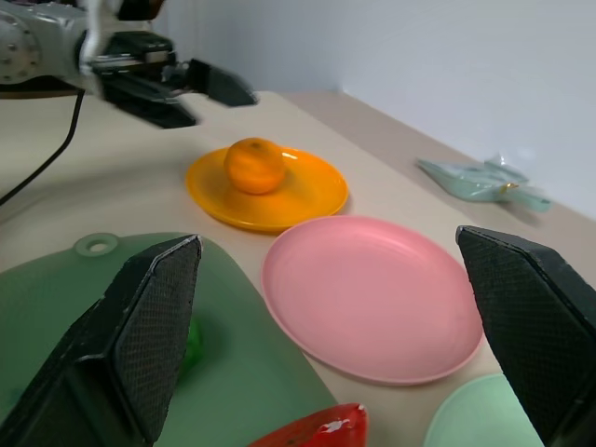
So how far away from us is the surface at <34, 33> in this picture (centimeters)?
Roughly 27.7 cm.
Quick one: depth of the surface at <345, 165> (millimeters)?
Roughly 575 mm.
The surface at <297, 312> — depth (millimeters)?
Roughly 302 mm.
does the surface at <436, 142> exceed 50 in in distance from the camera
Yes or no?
No.
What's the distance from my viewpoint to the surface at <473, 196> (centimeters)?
Roughly 53.4 cm.
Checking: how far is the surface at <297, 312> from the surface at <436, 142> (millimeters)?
Roughly 547 mm.
